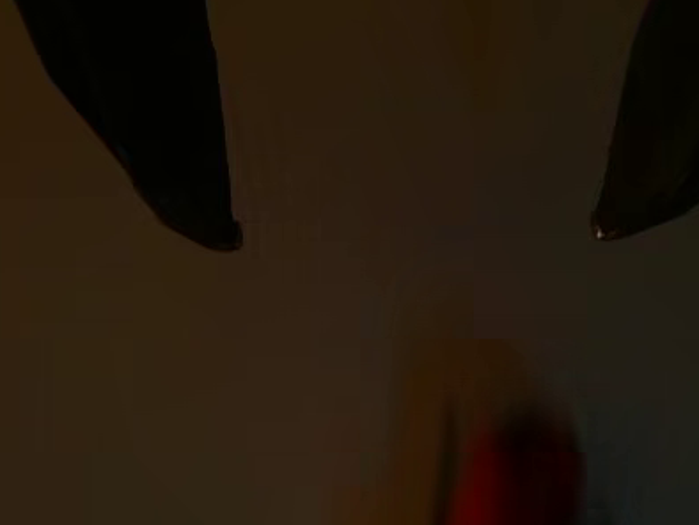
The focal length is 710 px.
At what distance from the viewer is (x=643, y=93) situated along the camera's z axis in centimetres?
9.1

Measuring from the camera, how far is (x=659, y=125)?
0.281ft

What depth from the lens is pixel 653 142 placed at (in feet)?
0.288

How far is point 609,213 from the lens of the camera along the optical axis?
0.337 feet

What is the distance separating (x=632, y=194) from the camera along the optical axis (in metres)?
0.097
